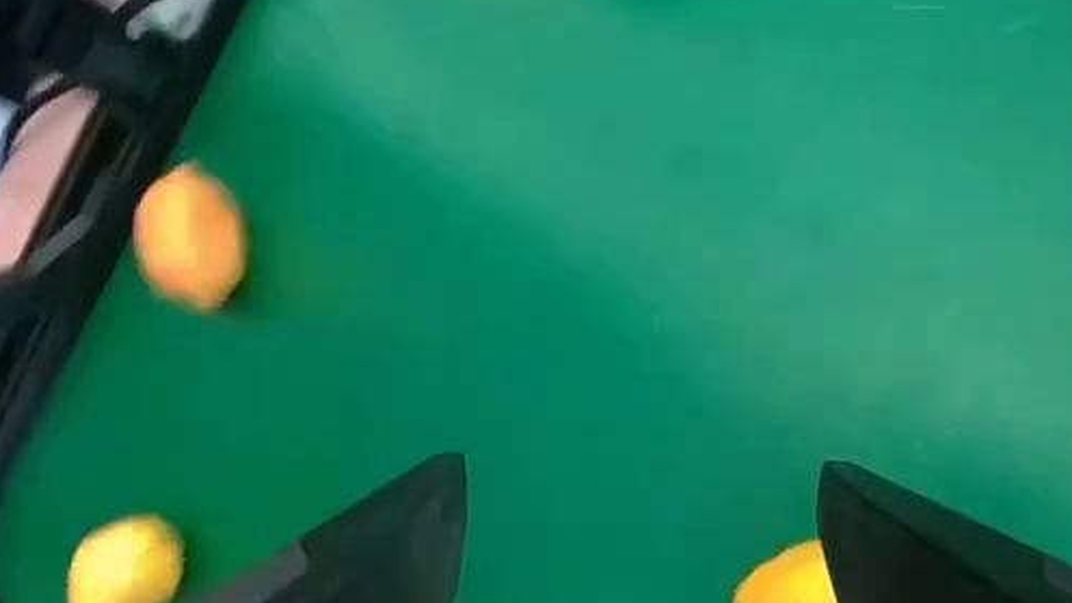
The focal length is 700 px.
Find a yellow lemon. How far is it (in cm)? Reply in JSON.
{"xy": [128, 560], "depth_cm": 36.3}
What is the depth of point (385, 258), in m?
0.36
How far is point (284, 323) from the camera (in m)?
0.39
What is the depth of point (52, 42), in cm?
38.0
